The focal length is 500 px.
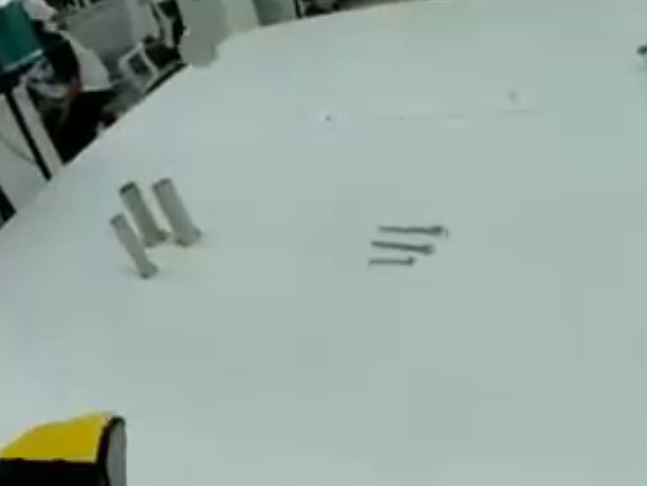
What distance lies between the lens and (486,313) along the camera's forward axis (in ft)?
0.999

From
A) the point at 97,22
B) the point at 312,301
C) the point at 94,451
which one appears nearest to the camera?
the point at 94,451

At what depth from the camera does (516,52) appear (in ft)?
2.061

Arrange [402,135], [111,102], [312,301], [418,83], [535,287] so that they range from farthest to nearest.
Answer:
[111,102], [418,83], [402,135], [312,301], [535,287]

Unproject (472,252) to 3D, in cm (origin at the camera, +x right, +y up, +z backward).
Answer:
(10.8, -0.8, -35.1)

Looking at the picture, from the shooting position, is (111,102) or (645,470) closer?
(645,470)

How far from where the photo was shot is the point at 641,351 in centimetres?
24.3

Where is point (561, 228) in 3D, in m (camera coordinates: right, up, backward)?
(0.176, 0.009, -0.341)

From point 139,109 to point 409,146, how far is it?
0.614 metres

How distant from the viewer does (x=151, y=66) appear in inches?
102.32

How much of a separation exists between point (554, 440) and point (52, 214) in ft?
2.120

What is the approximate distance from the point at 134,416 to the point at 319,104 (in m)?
0.471

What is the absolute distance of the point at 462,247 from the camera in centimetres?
35.7

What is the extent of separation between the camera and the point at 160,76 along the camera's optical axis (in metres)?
2.720

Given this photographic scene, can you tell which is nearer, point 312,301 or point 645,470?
point 645,470

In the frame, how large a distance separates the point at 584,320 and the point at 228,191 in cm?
37.6

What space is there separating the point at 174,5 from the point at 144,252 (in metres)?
3.541

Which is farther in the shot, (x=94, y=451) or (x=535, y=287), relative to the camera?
(x=535, y=287)

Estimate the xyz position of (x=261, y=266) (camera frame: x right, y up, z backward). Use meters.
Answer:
(-0.051, -0.019, -0.407)

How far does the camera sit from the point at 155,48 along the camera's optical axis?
3.152 m

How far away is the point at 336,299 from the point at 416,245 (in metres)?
0.075

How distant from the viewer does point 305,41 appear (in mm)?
943

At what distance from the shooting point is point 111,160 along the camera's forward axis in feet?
2.340
